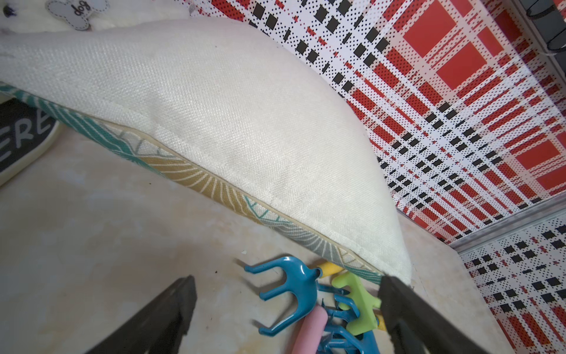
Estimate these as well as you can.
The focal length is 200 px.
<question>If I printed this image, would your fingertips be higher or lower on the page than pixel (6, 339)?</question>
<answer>The fingertips are higher in the image.</answer>
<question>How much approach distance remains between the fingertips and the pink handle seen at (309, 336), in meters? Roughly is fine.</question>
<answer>Roughly 0.06 m ahead of the tips.</answer>
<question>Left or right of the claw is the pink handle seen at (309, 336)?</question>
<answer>I'd say right.</answer>
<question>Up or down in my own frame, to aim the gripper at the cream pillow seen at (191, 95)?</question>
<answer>Go up.</answer>
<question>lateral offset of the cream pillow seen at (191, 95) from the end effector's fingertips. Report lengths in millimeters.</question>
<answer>75 mm to the left, approximately.</answer>
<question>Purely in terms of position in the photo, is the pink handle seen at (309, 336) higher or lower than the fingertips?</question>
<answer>In the photo, the pink handle seen at (309, 336) appears lower than the fingertips.</answer>
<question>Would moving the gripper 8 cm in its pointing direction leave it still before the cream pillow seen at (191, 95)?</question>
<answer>yes</answer>
